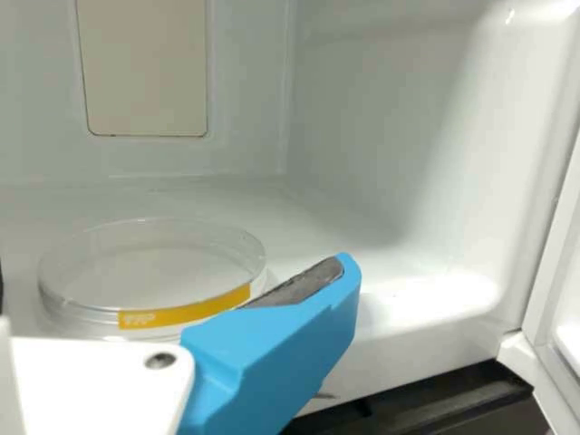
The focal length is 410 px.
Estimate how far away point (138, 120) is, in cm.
35.1
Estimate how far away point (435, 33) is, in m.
0.221
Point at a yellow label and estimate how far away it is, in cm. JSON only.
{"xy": [133, 319], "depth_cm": 13.9}
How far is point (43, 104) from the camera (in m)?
0.324
